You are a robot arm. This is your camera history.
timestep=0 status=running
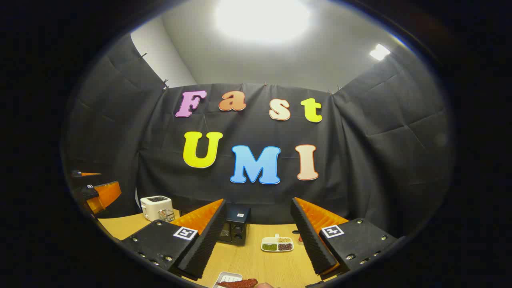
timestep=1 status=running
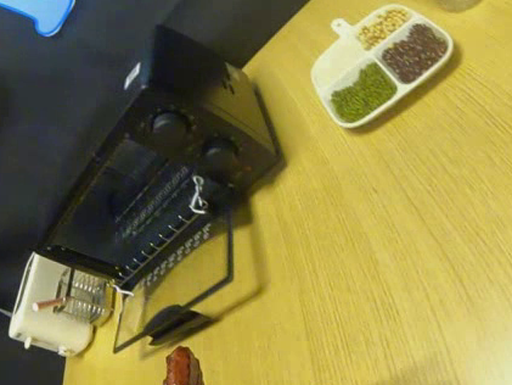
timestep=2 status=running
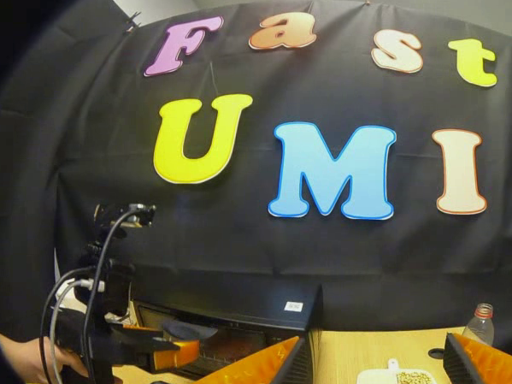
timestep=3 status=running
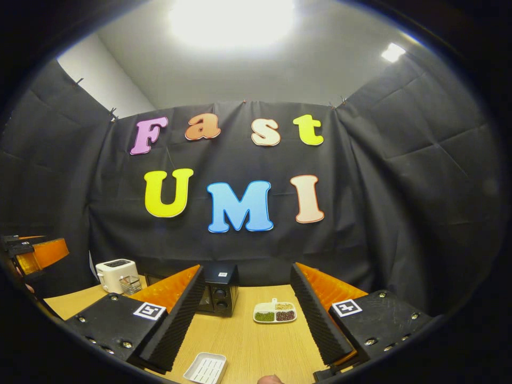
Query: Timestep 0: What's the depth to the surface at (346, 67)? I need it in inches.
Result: 44.1 inches.
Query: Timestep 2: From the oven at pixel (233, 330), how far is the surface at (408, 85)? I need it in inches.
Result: 34.0 inches.
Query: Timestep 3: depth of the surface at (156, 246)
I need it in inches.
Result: 31.6 inches.
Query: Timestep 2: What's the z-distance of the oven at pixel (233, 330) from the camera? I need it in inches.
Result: 14.7 inches.
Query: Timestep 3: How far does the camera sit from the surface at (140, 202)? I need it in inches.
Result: 33.4 inches.
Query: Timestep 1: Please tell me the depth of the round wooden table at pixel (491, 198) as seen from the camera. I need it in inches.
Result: 9.1 inches.
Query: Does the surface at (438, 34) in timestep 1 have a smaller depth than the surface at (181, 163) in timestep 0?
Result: Yes.
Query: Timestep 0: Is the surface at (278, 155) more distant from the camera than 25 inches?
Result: Yes.
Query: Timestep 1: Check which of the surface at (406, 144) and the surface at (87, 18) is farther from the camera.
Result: The surface at (87, 18).
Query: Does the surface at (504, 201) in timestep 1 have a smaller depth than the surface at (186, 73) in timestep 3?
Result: Yes.
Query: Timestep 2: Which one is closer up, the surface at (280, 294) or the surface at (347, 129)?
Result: The surface at (280, 294).
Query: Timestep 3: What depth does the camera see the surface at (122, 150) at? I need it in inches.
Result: 35.8 inches.
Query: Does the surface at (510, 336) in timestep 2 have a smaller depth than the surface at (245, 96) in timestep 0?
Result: Yes.
